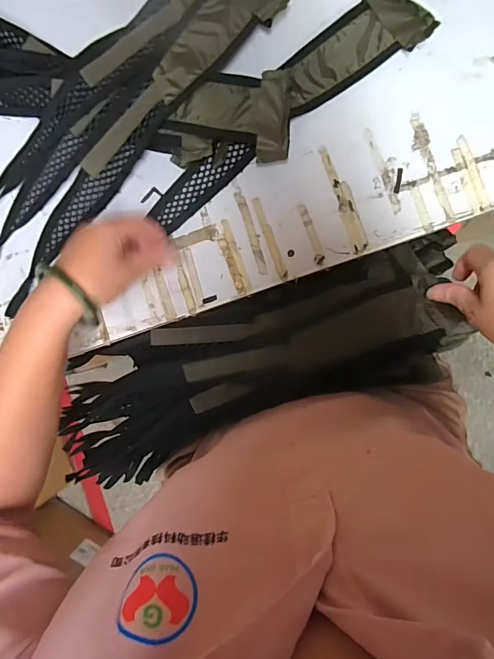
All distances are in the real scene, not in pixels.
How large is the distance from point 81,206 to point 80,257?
165mm

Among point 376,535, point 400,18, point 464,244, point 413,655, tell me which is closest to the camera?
point 413,655

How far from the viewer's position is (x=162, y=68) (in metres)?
0.455

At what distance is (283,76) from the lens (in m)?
0.452

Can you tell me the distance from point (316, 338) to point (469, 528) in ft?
0.827

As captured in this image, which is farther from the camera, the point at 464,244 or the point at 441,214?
the point at 464,244

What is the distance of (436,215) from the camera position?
45.4 centimetres

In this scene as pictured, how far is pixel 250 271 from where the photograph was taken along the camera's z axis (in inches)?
19.09

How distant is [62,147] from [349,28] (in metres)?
0.348

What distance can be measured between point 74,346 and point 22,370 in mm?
168

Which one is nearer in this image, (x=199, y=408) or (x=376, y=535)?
(x=376, y=535)

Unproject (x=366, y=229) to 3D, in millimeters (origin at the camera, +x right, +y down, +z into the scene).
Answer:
(133, -112, 466)

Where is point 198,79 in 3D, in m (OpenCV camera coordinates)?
(-0.052, -0.272, 0.452)

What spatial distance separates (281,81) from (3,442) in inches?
17.53

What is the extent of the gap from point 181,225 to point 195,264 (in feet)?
0.160

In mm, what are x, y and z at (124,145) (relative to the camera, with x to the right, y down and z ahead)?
(-140, -210, 475)

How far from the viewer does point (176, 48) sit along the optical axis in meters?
0.453

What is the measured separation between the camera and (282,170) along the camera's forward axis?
0.474 meters

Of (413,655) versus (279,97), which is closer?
(413,655)

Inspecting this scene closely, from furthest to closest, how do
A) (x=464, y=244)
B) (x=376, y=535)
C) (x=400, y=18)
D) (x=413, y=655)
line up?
(x=464, y=244)
(x=400, y=18)
(x=376, y=535)
(x=413, y=655)

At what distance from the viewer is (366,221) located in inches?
18.33

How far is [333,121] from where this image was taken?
0.465m

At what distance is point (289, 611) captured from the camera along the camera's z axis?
18.7 centimetres
